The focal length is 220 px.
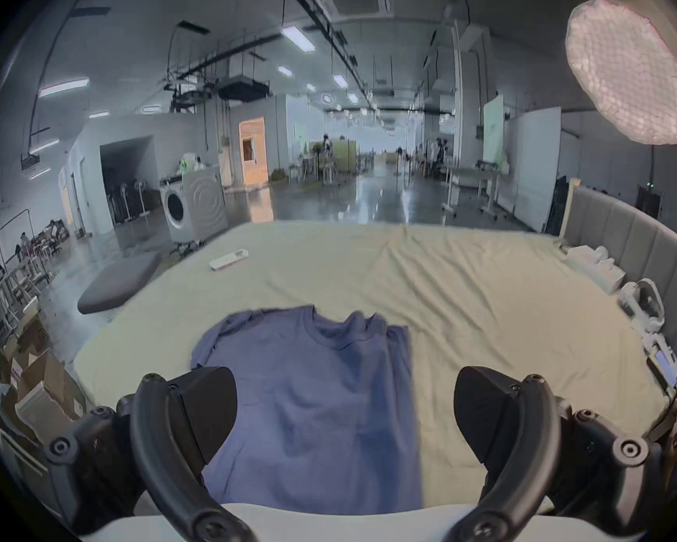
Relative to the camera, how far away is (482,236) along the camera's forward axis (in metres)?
0.722

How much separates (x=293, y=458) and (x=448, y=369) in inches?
10.22

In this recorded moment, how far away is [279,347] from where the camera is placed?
35.4 cm

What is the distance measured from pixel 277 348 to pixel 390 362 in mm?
185

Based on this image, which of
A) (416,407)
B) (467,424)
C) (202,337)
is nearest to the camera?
(467,424)

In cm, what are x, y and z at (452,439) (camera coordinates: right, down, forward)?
(14.3, 22.2, 21.0)

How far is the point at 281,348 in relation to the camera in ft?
1.157

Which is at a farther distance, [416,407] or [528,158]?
[528,158]

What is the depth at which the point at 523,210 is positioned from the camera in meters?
2.545

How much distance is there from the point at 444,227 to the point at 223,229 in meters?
2.570

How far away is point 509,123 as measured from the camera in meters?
2.555

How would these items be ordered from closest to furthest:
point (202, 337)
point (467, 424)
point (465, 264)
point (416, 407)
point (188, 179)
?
point (467, 424)
point (416, 407)
point (202, 337)
point (465, 264)
point (188, 179)

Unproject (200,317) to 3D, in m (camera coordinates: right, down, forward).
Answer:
(-0.293, 0.100, 0.410)

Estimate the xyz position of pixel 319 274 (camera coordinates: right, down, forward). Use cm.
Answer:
(-4.7, 0.8, 54.3)

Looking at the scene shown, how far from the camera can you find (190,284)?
51.1 centimetres

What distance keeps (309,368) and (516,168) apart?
13.650 feet

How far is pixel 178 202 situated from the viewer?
194.2 centimetres

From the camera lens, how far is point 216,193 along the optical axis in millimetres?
2325

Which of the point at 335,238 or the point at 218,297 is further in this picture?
the point at 335,238

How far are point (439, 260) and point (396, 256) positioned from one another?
12.5cm

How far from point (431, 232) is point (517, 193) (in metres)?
3.393

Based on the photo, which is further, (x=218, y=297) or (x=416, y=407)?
(x=218, y=297)

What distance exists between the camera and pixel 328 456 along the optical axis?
0.689 ft
